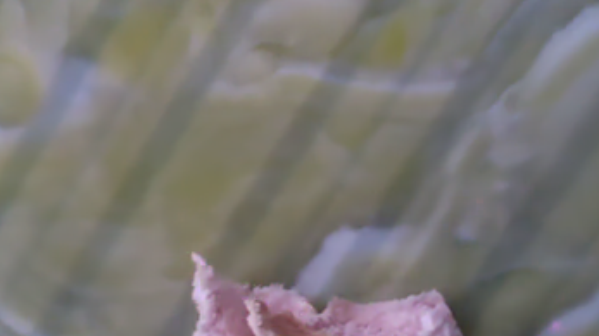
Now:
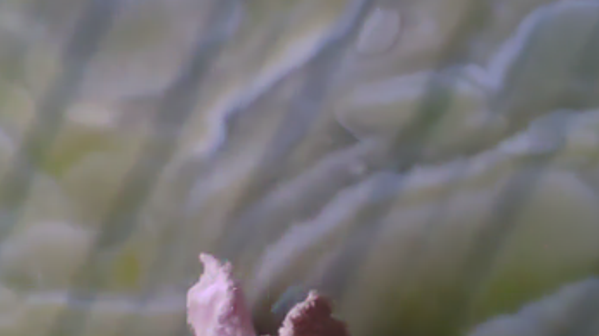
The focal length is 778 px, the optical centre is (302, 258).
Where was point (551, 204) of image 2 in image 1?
out of view
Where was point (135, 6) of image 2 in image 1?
out of view
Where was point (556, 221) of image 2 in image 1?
out of view
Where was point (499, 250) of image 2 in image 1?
out of view
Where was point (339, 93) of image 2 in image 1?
out of view
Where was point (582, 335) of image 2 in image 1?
out of view
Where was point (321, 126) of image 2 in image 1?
out of view
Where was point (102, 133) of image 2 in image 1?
out of view
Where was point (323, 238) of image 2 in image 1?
out of view
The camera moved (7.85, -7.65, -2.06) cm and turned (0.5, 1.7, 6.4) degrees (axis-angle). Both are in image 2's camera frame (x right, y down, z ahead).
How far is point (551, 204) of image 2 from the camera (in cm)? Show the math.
Match in image 1: out of view, so can't triangulate
Estimated depth ≈ 26.6 cm
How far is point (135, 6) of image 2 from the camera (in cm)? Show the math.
Match in image 1: out of view, so can't triangulate
Estimated depth ≈ 27.4 cm
